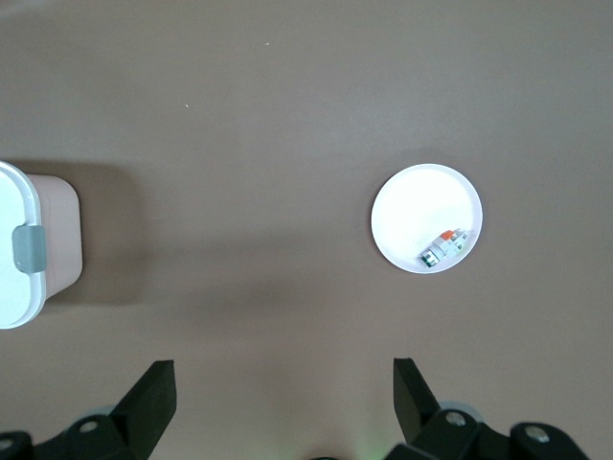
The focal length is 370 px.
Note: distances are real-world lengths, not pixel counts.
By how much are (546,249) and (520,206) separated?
91mm

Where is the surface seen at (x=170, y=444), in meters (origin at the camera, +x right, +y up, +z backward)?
(-0.268, -0.414, -0.714)

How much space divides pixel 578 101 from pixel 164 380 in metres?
0.728

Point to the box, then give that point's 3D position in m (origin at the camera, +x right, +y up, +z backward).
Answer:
(14,240), at (-0.395, -0.012, -0.493)

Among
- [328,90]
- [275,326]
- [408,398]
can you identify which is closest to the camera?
[408,398]

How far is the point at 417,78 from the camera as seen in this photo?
60.1 centimetres

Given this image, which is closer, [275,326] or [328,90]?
[328,90]

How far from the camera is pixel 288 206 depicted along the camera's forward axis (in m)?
0.638

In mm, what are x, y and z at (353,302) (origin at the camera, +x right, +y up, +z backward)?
(80, -126, -660)

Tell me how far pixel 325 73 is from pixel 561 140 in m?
0.408

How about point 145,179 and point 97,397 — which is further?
point 97,397

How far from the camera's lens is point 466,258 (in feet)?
2.110

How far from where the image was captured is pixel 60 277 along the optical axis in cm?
58.5

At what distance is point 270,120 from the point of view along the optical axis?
24.30 inches

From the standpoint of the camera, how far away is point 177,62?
0.607 m

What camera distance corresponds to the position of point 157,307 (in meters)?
0.672

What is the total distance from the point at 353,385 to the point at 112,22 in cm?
75.2

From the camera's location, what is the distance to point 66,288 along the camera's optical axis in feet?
2.199
